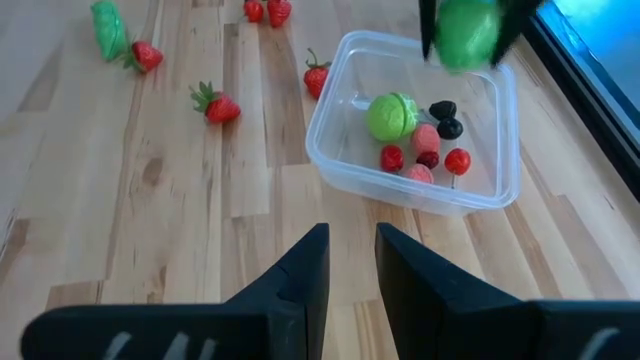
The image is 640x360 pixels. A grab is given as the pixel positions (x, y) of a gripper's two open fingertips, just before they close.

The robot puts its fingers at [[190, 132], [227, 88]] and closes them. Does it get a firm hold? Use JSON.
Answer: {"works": true}

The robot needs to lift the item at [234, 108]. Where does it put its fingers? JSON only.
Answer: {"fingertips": [[189, 126], [239, 93]]}

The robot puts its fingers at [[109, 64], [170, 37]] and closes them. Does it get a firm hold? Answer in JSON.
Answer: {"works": false, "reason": "slips"}

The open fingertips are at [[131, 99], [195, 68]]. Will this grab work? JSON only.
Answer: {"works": false, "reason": "misses"}

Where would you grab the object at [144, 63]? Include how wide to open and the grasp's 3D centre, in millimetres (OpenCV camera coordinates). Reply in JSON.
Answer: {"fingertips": [[134, 78], [165, 48]], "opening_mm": 55, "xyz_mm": [-200, -137, 371]}

